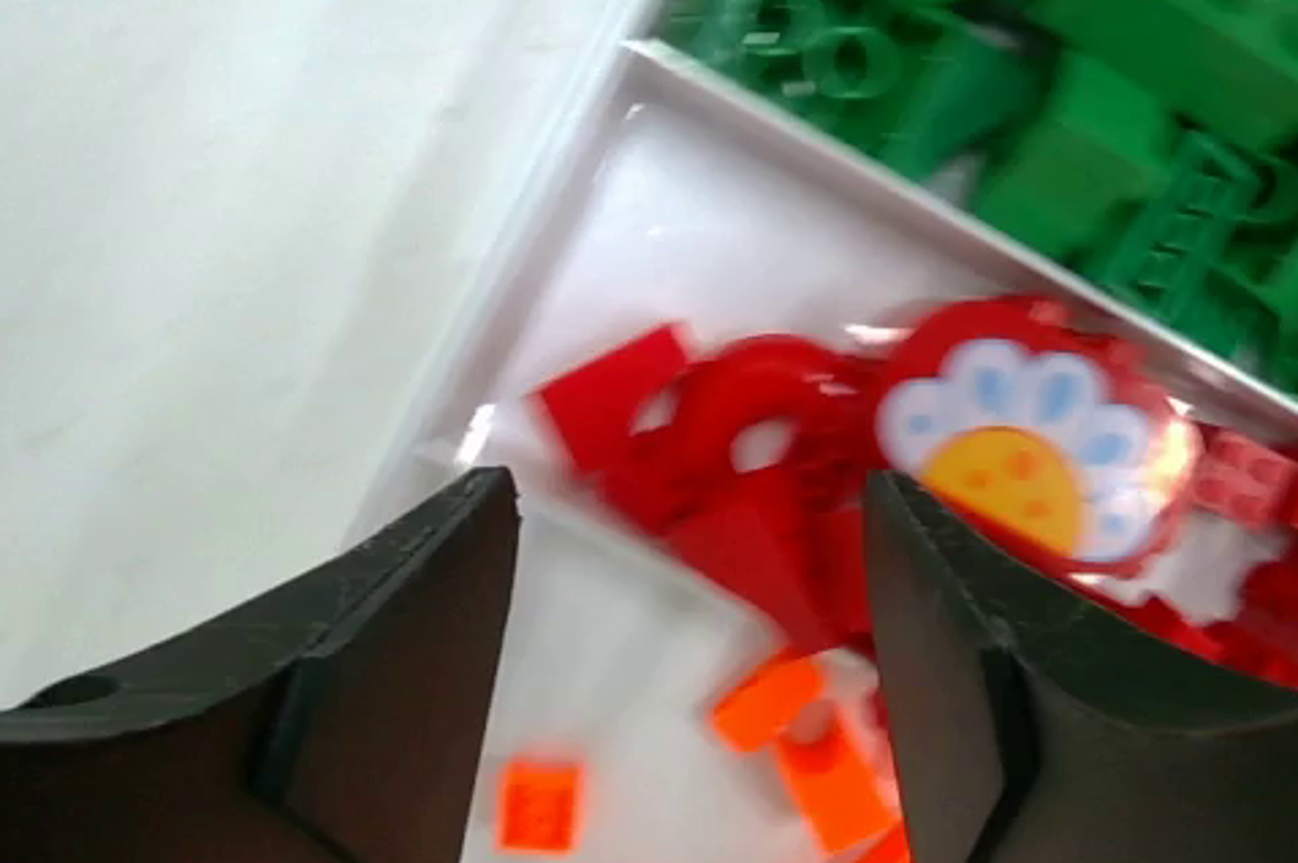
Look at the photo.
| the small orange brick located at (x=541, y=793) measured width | 15 mm |
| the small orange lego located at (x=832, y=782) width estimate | 16 mm |
